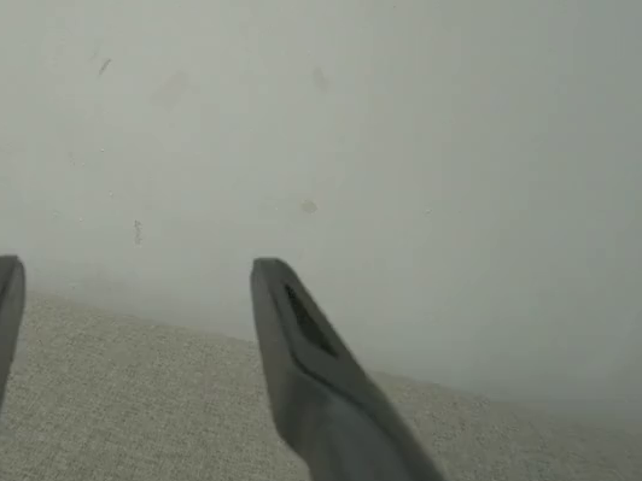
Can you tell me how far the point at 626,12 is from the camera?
35.0cm

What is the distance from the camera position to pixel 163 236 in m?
0.445

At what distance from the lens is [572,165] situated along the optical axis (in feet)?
1.296

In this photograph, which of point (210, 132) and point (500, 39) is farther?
point (210, 132)

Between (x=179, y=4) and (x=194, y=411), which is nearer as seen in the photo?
(x=194, y=411)

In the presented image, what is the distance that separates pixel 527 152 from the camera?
1.287 ft

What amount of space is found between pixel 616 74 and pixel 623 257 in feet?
0.382

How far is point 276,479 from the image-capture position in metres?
0.259

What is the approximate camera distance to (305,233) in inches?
17.04

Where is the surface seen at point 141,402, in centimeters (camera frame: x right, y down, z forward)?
(-8.4, 7.8, 27.8)

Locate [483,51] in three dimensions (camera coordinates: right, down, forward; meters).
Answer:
(0.088, -0.107, 0.363)

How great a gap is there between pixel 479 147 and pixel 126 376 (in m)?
0.248

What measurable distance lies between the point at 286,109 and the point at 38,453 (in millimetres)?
252

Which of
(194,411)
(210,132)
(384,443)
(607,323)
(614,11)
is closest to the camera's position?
(384,443)

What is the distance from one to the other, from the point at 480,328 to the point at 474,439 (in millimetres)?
146

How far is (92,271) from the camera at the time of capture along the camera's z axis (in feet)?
1.537

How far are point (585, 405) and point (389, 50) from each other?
286mm

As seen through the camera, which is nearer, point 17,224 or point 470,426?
point 470,426

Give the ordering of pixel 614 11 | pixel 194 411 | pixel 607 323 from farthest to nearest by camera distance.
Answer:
pixel 607 323 > pixel 614 11 > pixel 194 411

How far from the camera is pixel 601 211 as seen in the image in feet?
1.339

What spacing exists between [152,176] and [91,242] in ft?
0.286

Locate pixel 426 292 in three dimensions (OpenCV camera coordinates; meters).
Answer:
(0.068, 0.035, 0.447)

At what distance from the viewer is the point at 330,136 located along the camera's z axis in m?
0.395
